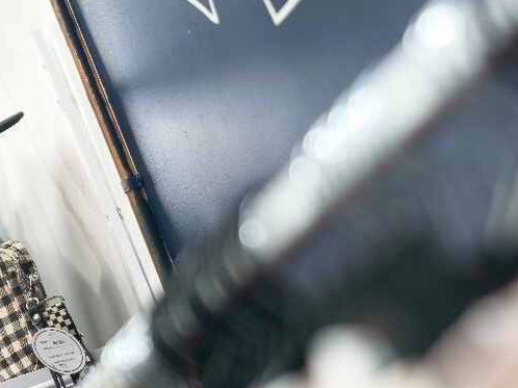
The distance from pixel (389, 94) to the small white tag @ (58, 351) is 0.714 m.
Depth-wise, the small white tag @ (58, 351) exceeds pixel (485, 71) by 0.675 m.
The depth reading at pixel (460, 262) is 0.833 m.
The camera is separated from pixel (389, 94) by 0.829 m.
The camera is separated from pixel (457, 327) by 0.836 m.
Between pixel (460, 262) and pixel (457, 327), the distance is 0.037 m.
